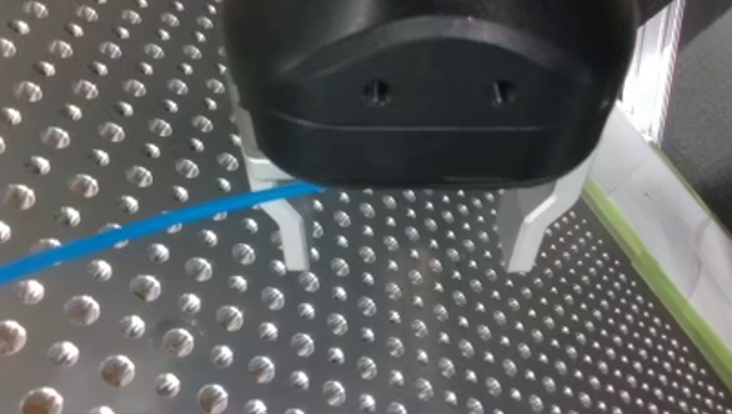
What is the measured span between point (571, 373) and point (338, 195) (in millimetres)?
159

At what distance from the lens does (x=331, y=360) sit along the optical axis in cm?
20.4

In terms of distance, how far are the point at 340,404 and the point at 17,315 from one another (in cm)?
10.2

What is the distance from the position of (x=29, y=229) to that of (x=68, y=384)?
0.156 ft

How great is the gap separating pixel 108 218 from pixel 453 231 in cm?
18.1

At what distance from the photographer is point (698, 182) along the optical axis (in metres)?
0.939

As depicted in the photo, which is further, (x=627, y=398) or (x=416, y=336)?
(x=627, y=398)

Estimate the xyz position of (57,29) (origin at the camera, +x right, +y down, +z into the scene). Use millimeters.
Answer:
(-117, -67, 213)

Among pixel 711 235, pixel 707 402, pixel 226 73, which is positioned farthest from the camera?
pixel 711 235

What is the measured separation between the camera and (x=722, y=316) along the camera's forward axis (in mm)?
541

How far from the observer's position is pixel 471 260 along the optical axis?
0.298 meters

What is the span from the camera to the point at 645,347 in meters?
0.370

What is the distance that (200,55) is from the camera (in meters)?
0.257

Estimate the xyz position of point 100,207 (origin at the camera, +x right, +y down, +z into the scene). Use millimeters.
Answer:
(-85, 0, 178)

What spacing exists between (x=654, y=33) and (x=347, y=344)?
86.0 cm

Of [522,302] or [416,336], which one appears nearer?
[416,336]

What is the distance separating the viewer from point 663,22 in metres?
0.858

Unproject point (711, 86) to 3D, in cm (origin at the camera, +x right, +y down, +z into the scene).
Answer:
(55.9, -19.5, 89.9)

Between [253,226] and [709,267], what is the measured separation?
60.2 centimetres

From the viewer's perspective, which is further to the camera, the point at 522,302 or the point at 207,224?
the point at 522,302

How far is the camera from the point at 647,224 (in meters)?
0.587

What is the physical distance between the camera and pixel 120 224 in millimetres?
179

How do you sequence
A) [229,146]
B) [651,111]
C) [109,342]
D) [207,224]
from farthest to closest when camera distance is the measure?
1. [651,111]
2. [229,146]
3. [207,224]
4. [109,342]
